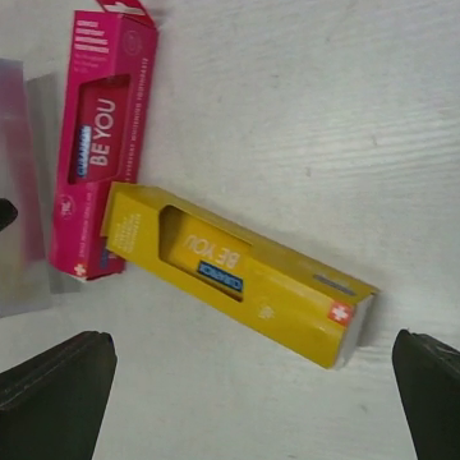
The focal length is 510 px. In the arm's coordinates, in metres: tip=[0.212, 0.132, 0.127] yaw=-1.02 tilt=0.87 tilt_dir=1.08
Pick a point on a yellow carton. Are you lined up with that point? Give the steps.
Yellow carton: at (311, 307)
Spot straight below the gripper: (376, 275)
Gap right in the picture ≈ -0.020 m
Gap up in the picture ≈ -0.012 m
Picture right, in the arm's axes = (cos(yaw), sin(yaw)) = (cos(-1.02), sin(-1.02)) = (0.523, -0.852)
Picture up, in the arm's axes = (-sin(yaw), cos(yaw)) = (0.852, 0.523)
Move = gap right × picture right + gap up × picture up = -0.020 × (0.523, -0.852) + (-0.012) × (0.852, 0.523) = (-0.021, 0.011) m
Goal = tip + move = (0.212, 0.132) + (-0.021, 0.011) = (0.191, 0.143) m
Length of the move = √((-0.021)² + 0.011²) = 0.024 m
Lined up (within 0.02 m)? 0.024 ≥ 0.02, so no
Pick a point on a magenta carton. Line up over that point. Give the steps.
Magenta carton: at (114, 38)
Spot straight below the gripper: (376, 275)
Gap right in the picture ≈ -0.147 m
Gap up in the picture ≈ 0.128 m
Picture right, in the arm's axes = (cos(yaw), sin(yaw)) = (cos(-1.02), sin(-1.02)) = (0.523, -0.852)
Picture up, in the arm's axes = (-sin(yaw), cos(yaw)) = (0.852, 0.523)
Move = gap right × picture right + gap up × picture up = -0.147 × (0.523, -0.852) + 0.128 × (0.852, 0.523) = (0.032, 0.192) m
Goal = tip + move = (0.212, 0.132) + (0.032, 0.192) = (0.244, 0.324) m
Length of the move = √(0.032² + 0.192²) = 0.195 m
Lined up to begin with (within 0.02 m)? 0.195 ≥ 0.02, so no
